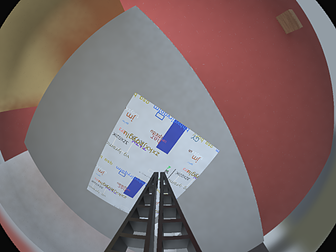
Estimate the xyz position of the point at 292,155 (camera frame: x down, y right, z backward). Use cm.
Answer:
(43.3, 181.9, -104.5)

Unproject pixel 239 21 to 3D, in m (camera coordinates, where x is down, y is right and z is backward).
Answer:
(-1.020, 0.701, -0.714)

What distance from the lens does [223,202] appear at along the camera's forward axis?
0.913 feet

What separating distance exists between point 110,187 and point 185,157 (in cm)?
20.5

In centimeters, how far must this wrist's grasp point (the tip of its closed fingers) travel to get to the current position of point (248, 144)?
112.7

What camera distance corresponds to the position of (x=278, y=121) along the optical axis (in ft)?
3.040

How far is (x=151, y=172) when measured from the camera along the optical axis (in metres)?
0.246

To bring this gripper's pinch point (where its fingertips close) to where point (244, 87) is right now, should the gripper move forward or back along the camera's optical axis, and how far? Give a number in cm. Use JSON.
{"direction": "forward", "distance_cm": 70.8}

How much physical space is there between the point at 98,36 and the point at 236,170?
17.82 inches

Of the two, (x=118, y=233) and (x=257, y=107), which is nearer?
(x=118, y=233)

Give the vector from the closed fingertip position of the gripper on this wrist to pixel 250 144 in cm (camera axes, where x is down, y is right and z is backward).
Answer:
(11.8, 79.3, -81.4)

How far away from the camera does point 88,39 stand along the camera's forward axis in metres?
0.182

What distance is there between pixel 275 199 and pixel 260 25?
2590 mm

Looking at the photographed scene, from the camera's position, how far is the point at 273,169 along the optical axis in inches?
41.50

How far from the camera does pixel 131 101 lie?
215 mm

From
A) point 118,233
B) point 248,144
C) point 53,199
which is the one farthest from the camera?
point 248,144

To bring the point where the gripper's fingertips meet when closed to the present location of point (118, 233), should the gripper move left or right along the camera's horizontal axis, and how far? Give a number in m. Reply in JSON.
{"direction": "left", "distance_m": 0.021}

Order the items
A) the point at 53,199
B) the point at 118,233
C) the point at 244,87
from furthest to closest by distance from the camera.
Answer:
1. the point at 244,87
2. the point at 53,199
3. the point at 118,233

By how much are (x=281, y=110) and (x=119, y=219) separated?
160.7 cm

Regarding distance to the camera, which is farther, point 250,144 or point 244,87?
point 250,144

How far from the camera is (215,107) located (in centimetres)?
22.3

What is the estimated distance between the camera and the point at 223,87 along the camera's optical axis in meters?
0.848

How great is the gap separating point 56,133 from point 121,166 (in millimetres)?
204

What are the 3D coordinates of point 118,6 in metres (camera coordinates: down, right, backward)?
(-0.438, -0.179, -0.257)

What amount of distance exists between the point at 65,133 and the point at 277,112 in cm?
158.3

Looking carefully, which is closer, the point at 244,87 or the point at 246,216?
the point at 246,216

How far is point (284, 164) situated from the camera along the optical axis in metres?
1.060
